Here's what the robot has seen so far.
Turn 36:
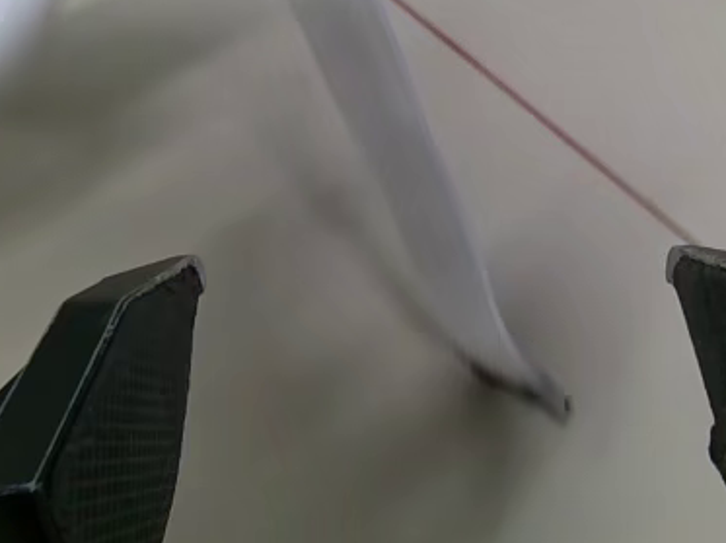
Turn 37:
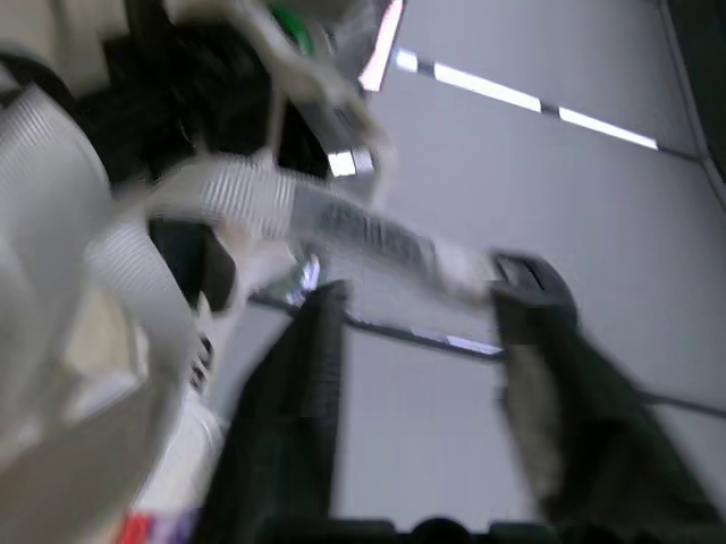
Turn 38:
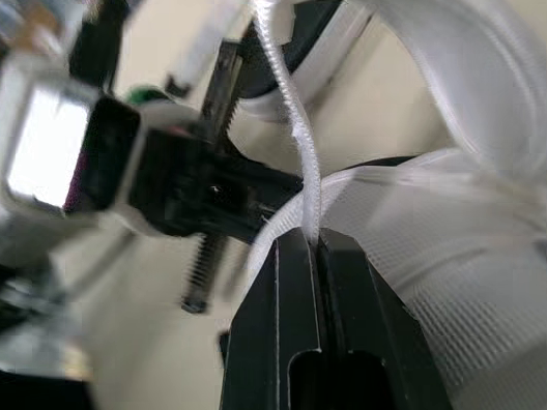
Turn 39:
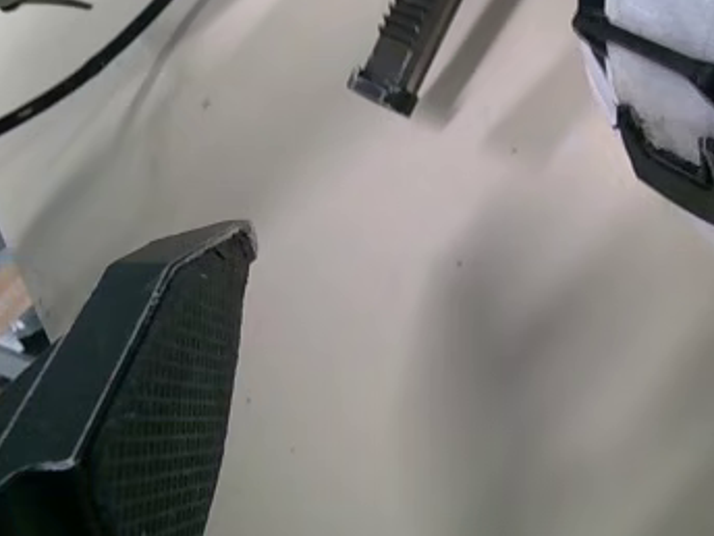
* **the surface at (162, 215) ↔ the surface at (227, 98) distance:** 0.038 m
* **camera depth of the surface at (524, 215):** 0.157 m
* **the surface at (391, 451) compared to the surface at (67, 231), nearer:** The surface at (391, 451)
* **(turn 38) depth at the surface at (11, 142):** 0.114 m
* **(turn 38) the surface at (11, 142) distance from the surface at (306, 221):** 0.086 m
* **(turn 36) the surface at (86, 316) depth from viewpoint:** 0.076 m
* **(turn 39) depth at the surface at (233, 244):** 0.100 m
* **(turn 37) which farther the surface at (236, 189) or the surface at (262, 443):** The surface at (236, 189)
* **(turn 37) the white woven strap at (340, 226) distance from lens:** 0.101 m
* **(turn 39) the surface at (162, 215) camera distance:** 0.232 m
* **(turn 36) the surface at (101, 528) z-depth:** 0.069 m
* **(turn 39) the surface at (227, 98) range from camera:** 0.237 m
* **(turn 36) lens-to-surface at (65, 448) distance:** 0.063 m
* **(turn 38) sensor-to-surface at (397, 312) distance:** 0.066 m
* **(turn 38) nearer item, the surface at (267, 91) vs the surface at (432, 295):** The surface at (432, 295)
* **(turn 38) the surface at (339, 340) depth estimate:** 0.062 m
